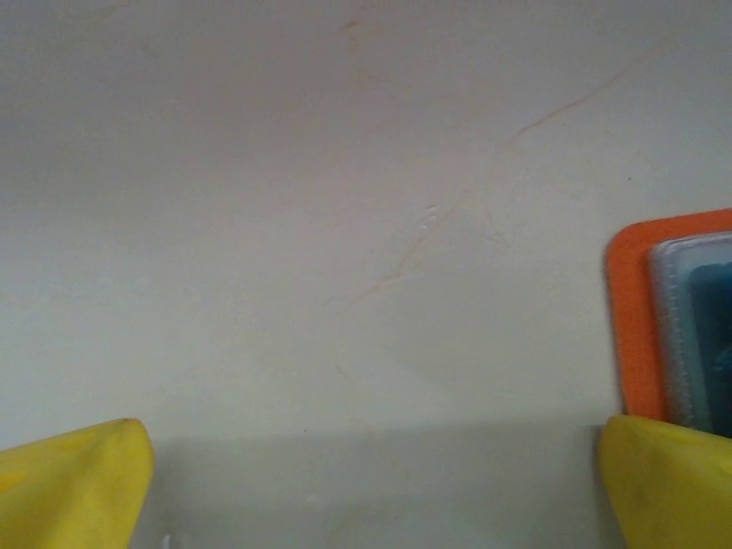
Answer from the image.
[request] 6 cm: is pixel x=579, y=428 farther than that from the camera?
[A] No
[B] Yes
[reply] [B] Yes
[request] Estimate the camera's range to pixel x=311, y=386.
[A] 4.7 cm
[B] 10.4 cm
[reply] [B] 10.4 cm
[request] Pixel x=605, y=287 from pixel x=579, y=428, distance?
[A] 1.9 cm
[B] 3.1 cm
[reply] [B] 3.1 cm
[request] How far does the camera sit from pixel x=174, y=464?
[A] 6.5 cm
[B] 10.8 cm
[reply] [B] 10.8 cm
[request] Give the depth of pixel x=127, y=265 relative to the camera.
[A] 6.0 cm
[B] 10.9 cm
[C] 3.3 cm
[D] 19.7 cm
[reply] [B] 10.9 cm
